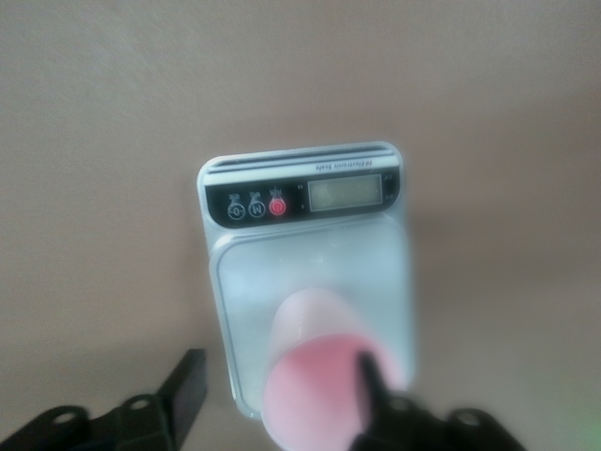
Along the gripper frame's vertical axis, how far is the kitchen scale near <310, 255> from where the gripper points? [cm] up 3.6
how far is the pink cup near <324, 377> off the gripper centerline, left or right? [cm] right 2.3
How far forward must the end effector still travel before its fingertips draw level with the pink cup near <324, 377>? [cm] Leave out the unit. 6.1
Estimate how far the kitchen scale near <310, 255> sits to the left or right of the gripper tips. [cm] right 1.5
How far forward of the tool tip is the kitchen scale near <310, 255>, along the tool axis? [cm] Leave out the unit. 9.5
